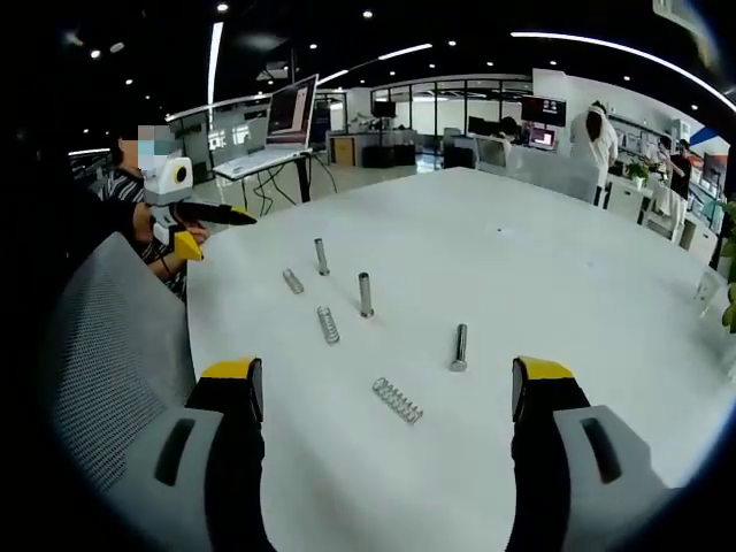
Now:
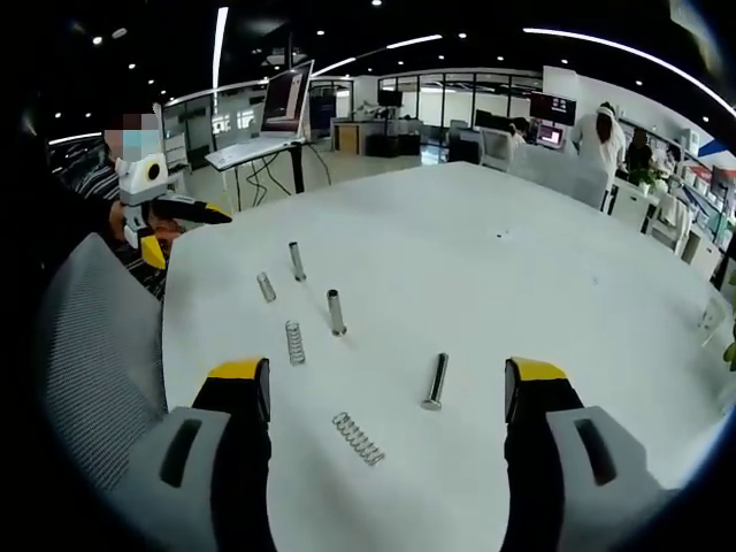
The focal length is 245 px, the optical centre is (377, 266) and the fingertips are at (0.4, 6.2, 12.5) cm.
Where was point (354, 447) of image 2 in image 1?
[394, 409]
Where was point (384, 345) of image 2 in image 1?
[409, 322]
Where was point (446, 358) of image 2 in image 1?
[465, 327]
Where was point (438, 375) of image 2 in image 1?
[460, 341]
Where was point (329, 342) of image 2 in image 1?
[359, 322]
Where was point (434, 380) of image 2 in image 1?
[456, 345]
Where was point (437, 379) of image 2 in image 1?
[459, 344]
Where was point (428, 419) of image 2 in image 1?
[454, 380]
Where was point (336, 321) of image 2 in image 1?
[365, 303]
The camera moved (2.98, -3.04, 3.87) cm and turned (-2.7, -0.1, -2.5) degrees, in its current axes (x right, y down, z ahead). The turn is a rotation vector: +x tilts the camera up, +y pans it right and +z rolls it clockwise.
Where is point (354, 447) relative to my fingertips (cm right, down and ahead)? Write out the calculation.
In image 1: (394, 409)
Lens distortion: too large to triangulate
Estimated depth: about 16.2 cm
Right of the camera: about -1.9 cm
Down from the camera: about 15.2 cm
From the fingertips = (right, down, depth) - fingertips = (-1.9, 15.2, 16.2) - (0.4, 6.2, 12.5) = (-2.3, 9.0, 3.7) cm
Between the fingers? no
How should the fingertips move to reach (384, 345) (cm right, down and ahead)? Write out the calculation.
In image 1: (409, 322)
Lens distortion: small
Corrected for the turn = (409, 322) rotated by (2.7, 0.1, 2.5) degrees = (407, 311)
Disparity in y = 311 - 345 = -34 px
Pixels from centre = 311 - 266 = 45 px
Depth = (focal length * move down - pixels from centre * move ahead) / disparity = (245 * (-3.04) - 45 * 3.87) / (-34) = (-744.8 - 174.15) / (-34) = -918.95 / (-34) = 27.0 cm
Right of the camera: about 0.8 cm
Down from the camera: about 9.1 cm
From the fingertips = (right, down, depth) - fingertips = (0.8, 9.1, 27.0) - (0.4, 6.2, 12.5) = (0.4, 2.9, 14.5) cm
Between the fingers? no
